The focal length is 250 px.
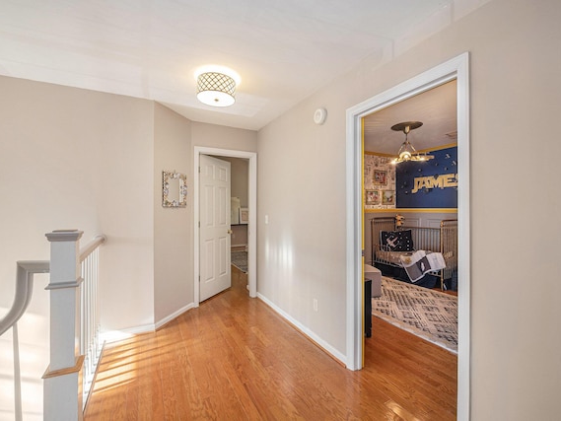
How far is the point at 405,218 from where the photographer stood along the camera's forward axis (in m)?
5.71

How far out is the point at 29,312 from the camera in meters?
2.26

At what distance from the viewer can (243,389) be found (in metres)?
1.82

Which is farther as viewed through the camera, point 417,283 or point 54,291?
point 417,283

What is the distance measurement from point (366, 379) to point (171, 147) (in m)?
3.02

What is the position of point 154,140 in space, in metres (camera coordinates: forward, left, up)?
(2.70, 1.39, 0.77)

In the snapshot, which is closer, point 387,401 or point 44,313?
point 387,401

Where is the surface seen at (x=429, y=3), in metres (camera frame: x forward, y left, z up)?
(1.44, -0.84, 1.18)

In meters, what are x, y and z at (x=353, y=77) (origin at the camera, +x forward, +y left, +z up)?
(2.10, -0.61, 1.11)

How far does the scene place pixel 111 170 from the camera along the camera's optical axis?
8.34 feet

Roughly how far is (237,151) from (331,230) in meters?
2.00

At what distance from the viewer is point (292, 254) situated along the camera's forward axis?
9.55ft

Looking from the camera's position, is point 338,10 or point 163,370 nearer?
point 338,10

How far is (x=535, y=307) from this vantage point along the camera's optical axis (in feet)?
3.76

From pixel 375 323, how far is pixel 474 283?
181cm

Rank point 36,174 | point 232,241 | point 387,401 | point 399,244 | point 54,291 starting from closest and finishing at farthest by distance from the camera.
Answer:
point 54,291 → point 387,401 → point 36,174 → point 399,244 → point 232,241

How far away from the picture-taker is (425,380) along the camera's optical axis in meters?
1.95

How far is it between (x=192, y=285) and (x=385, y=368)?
7.87 feet

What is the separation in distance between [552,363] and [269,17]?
225 centimetres

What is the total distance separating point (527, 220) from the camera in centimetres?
117

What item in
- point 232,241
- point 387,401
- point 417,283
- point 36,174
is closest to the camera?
point 387,401

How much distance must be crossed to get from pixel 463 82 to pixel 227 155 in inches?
112

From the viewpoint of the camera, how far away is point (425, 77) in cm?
157
